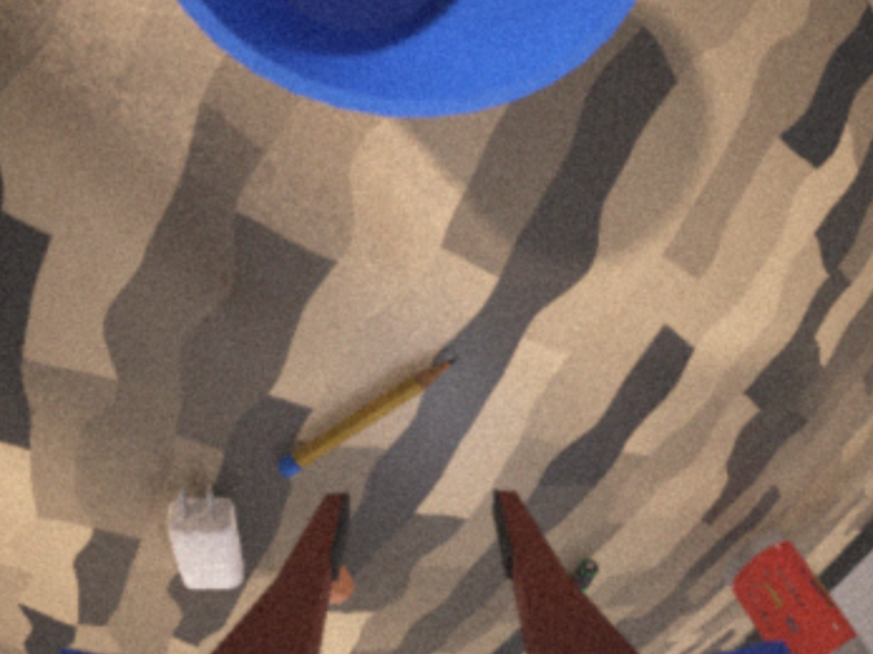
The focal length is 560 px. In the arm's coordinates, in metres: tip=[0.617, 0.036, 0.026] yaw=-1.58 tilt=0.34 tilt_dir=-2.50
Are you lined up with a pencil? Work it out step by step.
Pencil: pixel (361, 418)
Spot straight below the gripper: (392, 406)
Gap right in the picture ≈ -0.013 m
Gap up in the picture ≈ -0.005 m
Picture right, in the arm's axes = (cos(yaw), sin(yaw)) = (cos(-1.58), sin(-1.58)) = (-0.009, -1.000)
Picture up, in the arm's axes = (-sin(yaw), cos(yaw)) = (1.000, -0.009)
Move = gap right × picture right + gap up × picture up = -0.013 × (-0.009, -1.000) + (-0.005) × (1.000, -0.009) = (-0.005, 0.013) m
New position = tip + move = (0.617, 0.036) + (-0.005, 0.013) = (0.612, 0.049) m
Distance to move = √((-0.005)² + 0.013²) = 0.014 m
Lined up (within 0.02 m)? 0.014 < 0.02, so yes
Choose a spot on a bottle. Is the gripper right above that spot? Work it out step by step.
Bottle: pixel (808, 630)
Spot straight below the gripper: (392, 406)
Gap right in the picture ≈ 0.299 m
Gap up in the picture ≈ -0.213 m
Picture right, in the arm's axes = (cos(yaw), sin(yaw)) = (cos(-1.58), sin(-1.58)) = (-0.009, -1.000)
Picture up, in the arm's axes = (-sin(yaw), cos(yaw)) = (1.000, -0.009)
Move = gap right × picture right + gap up × picture up = 0.299 × (-0.009, -1.000) + (-0.213) × (1.000, -0.009) = (-0.216, -0.297) m
New position = tip + move = (0.617, 0.036) + (-0.216, -0.297) = (0.401, -0.261) m
Distance to move = √((-0.216)² + (-0.297)²) = 0.367 m
Lined up (within 0.02 m)? 0.367 ≥ 0.02, so no
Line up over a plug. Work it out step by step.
Plug: pixel (205, 542)
Spot straight below the gripper: (392, 406)
Gap right in the picture ≈ -0.090 m
Gap up in the picture ≈ -0.051 m
Picture right, in the arm's axes = (cos(yaw), sin(yaw)) = (cos(-1.58), sin(-1.58)) = (-0.009, -1.000)
Picture up, in the arm's axes = (-sin(yaw), cos(yaw)) = (1.000, -0.009)
Move = gap right × picture right + gap up × picture up = -0.090 × (-0.009, -1.000) + (-0.051) × (1.000, -0.009) = (-0.050, 0.090) m
New position = tip + move = (0.617, 0.036) + (-0.050, 0.090) = (0.567, 0.126) m
Distance to move = √((-0.050)² + 0.090²) = 0.103 m
Lined up already (within 0.02 m)? 0.103 ≥ 0.02, so no
